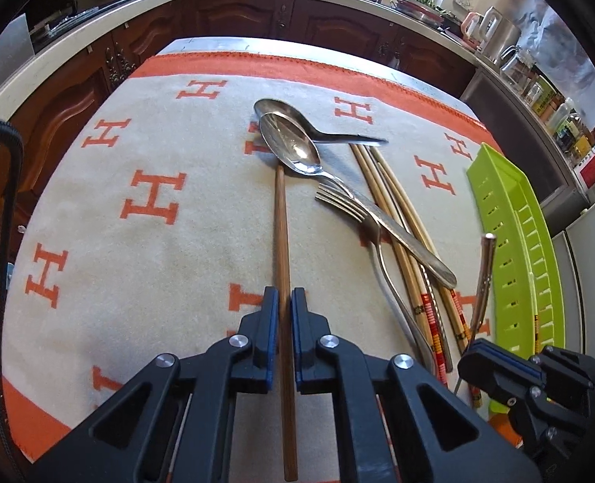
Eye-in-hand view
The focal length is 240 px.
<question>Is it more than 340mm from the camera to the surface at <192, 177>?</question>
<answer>Nope</answer>
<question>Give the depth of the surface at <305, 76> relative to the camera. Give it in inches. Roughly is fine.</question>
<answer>About 10in from the camera.</answer>
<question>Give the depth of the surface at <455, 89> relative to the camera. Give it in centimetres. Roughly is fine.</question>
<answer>That's 70cm.</answer>
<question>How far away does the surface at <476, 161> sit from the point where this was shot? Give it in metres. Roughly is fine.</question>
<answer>Somewhere near 0.22m.</answer>
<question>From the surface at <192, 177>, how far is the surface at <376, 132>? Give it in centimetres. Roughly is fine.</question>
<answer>Estimated: 19cm.</answer>
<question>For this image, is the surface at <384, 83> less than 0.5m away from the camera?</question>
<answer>Yep</answer>
